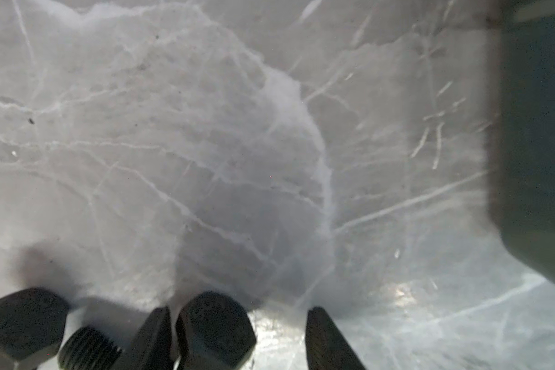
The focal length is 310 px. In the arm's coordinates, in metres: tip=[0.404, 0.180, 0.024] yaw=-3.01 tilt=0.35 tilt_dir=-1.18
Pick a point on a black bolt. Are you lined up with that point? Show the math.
Black bolt: pixel (90, 353)
Going straight down, the gripper lands at: (235, 324)
Offset right in the image ≈ -0.046 m
Offset up in the image ≈ -0.010 m
Image right, in the arm's axes = (cos(yaw), sin(yaw)) = (cos(-3.01), sin(-3.01)) = (-0.991, -0.131)
Image up, in the arm's axes = (-sin(yaw), cos(yaw)) = (0.131, -0.991)
Move = offset right · image right + offset up · image up = -0.046 · (-0.991, -0.131) + (-0.010) · (0.131, -0.991) = (0.044, 0.016) m
New position = tip + move = (0.404, 0.180) + (0.044, 0.016) = (0.448, 0.196) m
Distance to move = √(0.044² + 0.016²) = 0.047 m
Lined up (within 0.02 m)? 0.047 ≥ 0.02, so no
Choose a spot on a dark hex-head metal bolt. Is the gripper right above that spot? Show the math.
Dark hex-head metal bolt: pixel (24, 329)
Going straight down, the gripper lands at: (235, 324)
Offset right in the image ≈ -0.063 m
Offset up in the image ≈ 0.000 m
Image right, in the arm's axes = (cos(yaw), sin(yaw)) = (cos(-3.01), sin(-3.01)) = (-0.991, -0.131)
Image up, in the arm's axes = (-sin(yaw), cos(yaw)) = (0.131, -0.991)
Move = offset right · image right + offset up · image up = -0.063 · (-0.991, -0.131) + 0.000 · (0.131, -0.991) = (0.062, 0.008) m
New position = tip + move = (0.404, 0.180) + (0.062, 0.008) = (0.466, 0.188) m
Distance to move = √(0.062² + 0.008²) = 0.063 m
Lined up (within 0.02 m)? 0.063 ≥ 0.02, so no
